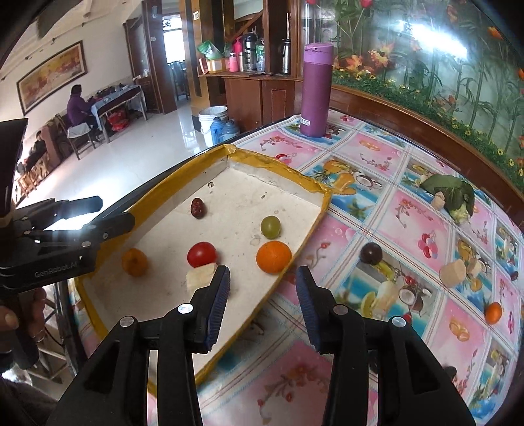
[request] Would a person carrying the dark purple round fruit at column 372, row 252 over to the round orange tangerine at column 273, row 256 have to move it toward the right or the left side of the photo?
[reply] left
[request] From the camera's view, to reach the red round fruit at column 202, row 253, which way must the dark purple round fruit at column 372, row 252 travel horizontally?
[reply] left
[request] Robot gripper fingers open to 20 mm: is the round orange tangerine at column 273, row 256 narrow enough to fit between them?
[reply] nope
